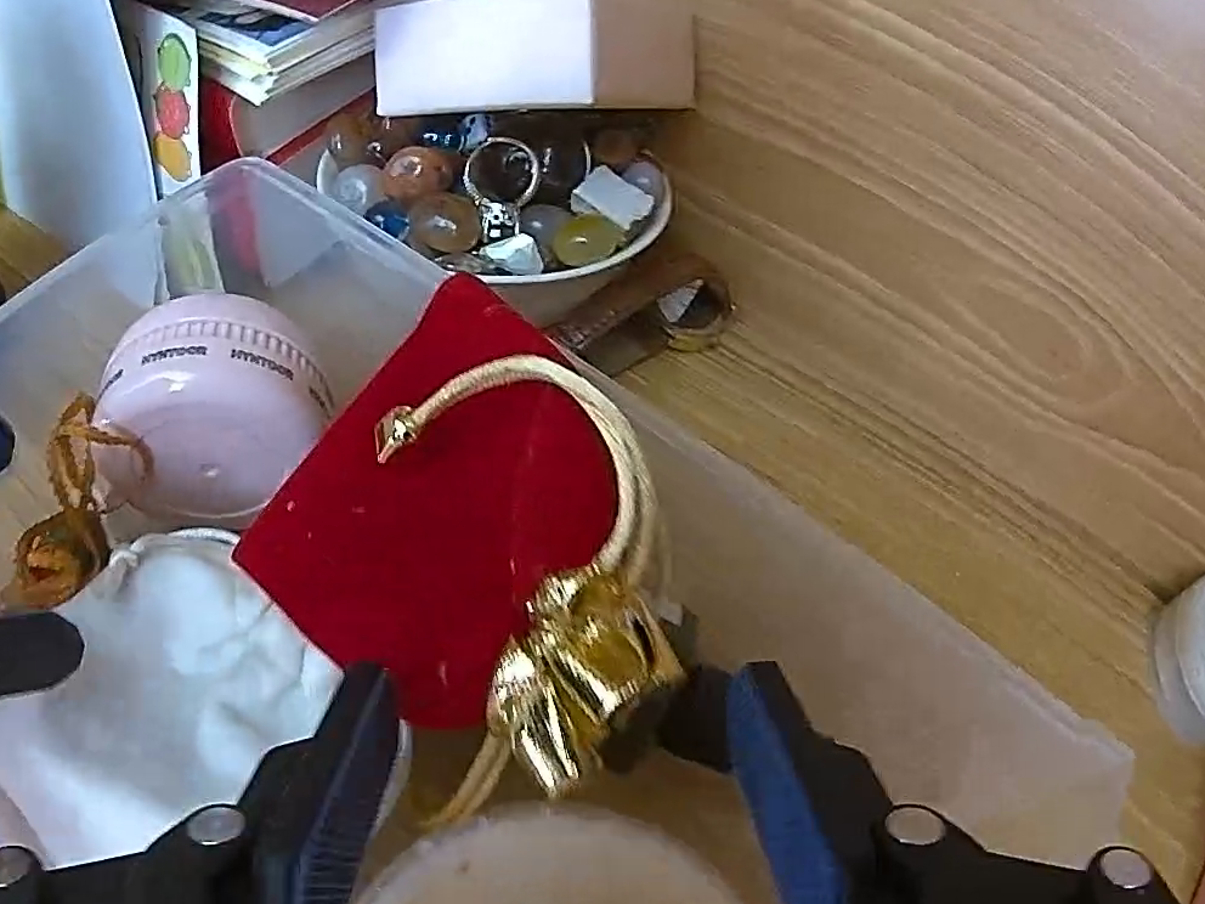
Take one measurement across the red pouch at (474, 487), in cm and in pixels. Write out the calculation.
Real size: about 6.5 cm
Edges: (336, 661), (554, 388)
Size in pixels = sqrt((554 - 336)^2 + (661 - 388)^2) = 349 px
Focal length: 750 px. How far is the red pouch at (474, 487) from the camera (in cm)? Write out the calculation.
Distance = focal length * real size / size in pixels = 750 * 6.5 / 349 = 14.0 cm
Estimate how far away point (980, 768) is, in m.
0.14
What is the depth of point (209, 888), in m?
0.07
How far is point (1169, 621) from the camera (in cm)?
21.4
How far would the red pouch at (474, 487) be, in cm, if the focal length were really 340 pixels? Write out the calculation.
Distance = focal length * real size / size in pixels = 340 * 6.5 / 349 = 6.3 cm
